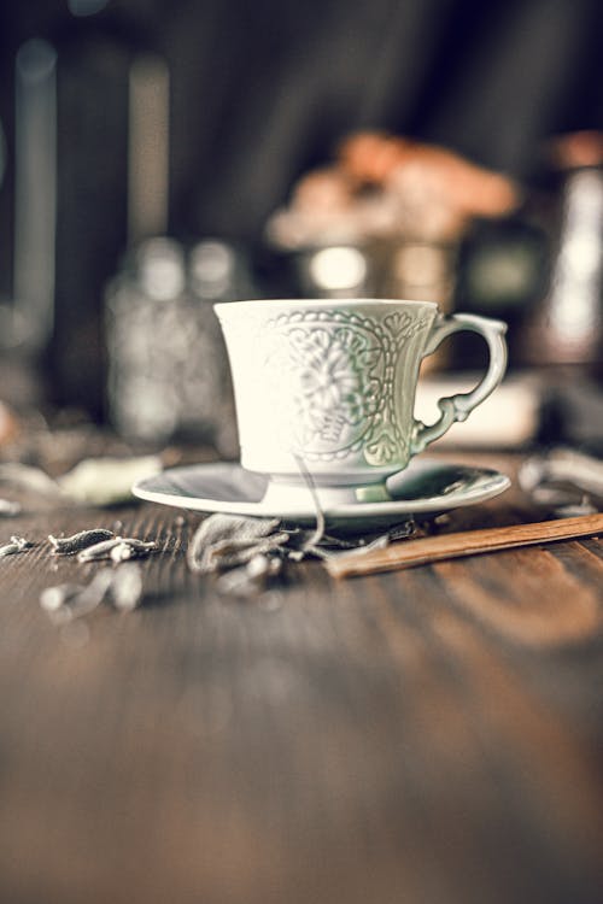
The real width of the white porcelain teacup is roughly 2.9 in.
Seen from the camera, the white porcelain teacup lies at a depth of 20.1 in.
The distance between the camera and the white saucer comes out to 22.6 in.
